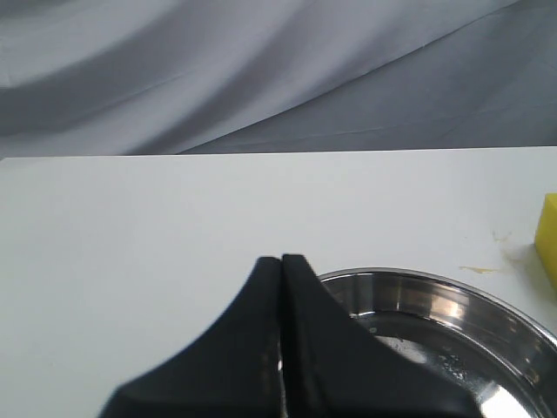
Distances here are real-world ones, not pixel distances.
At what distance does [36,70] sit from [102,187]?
0.145m

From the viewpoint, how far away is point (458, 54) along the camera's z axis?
1.952ft

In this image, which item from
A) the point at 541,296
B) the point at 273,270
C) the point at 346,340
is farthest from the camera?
the point at 541,296

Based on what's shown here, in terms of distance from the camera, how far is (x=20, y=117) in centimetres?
49.1

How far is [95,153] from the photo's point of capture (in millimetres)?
533

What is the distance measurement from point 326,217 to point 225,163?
0.154m

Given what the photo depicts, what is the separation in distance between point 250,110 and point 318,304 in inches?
19.10

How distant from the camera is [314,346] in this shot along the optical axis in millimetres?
71

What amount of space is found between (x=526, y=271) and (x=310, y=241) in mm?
164

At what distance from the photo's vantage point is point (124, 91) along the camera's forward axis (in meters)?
0.495

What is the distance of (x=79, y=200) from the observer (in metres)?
0.434

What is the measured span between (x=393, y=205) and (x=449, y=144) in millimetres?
324

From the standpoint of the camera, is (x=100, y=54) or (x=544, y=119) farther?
(x=544, y=119)

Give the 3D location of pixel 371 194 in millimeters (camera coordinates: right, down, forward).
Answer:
(93, 5, 424)

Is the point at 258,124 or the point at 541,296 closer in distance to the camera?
the point at 541,296

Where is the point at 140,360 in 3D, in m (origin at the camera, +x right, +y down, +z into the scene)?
(-0.086, 0.108, 0.272)

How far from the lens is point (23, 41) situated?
0.445m

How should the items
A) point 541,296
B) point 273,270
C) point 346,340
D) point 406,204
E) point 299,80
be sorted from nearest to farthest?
point 346,340, point 273,270, point 541,296, point 406,204, point 299,80

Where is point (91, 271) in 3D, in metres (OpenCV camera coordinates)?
(-0.147, 0.065, 0.343)

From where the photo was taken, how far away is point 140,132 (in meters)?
0.530

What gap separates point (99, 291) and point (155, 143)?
25.9 cm

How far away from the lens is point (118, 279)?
1.092 ft

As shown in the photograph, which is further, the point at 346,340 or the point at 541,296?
the point at 541,296
